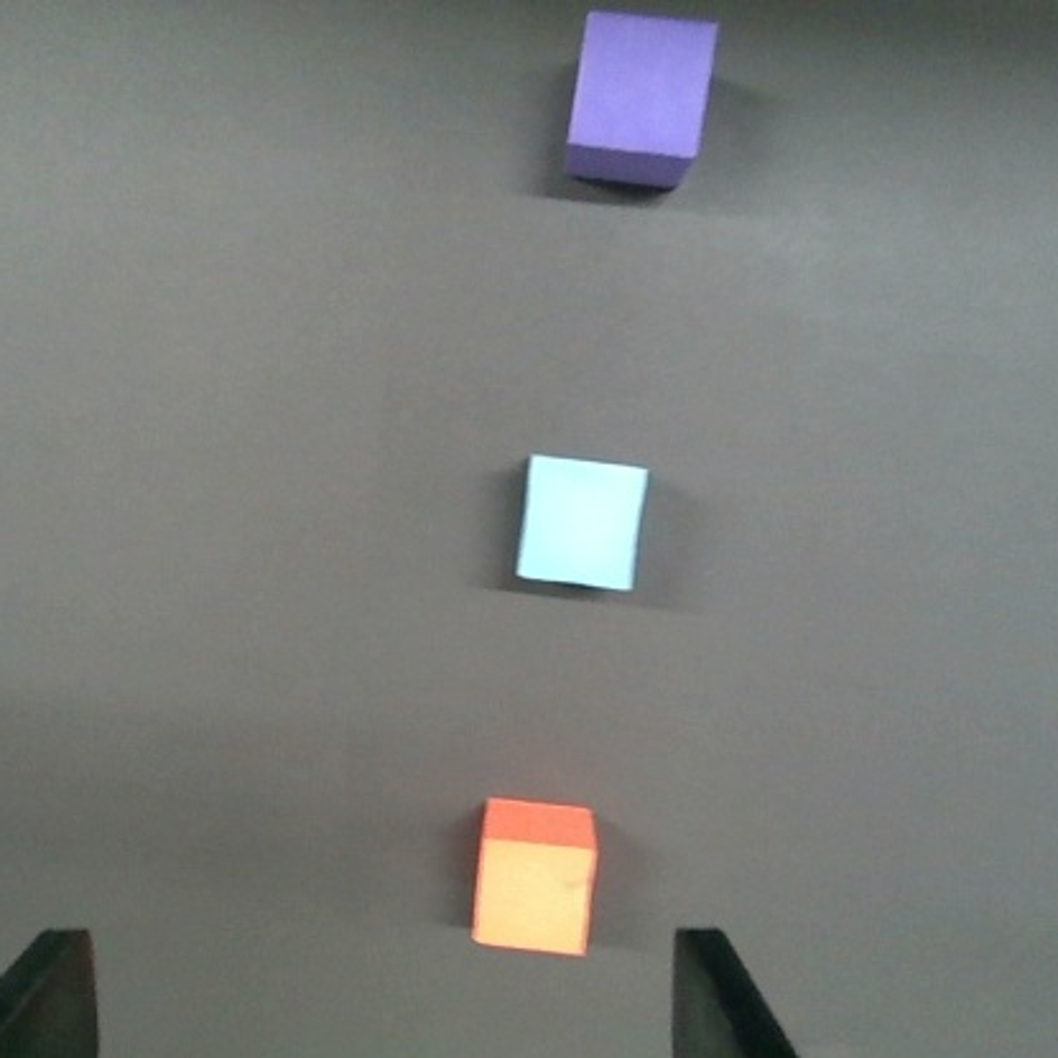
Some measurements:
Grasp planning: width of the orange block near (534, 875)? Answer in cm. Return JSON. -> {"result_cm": 6.7}
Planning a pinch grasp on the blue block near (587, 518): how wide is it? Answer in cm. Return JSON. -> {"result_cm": 6.4}
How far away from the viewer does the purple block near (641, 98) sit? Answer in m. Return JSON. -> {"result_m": 0.469}
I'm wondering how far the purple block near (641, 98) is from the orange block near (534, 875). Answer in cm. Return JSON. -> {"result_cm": 40.1}
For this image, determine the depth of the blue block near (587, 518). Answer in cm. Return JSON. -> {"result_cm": 51.4}
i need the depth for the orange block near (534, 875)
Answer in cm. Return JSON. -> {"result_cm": 54.4}
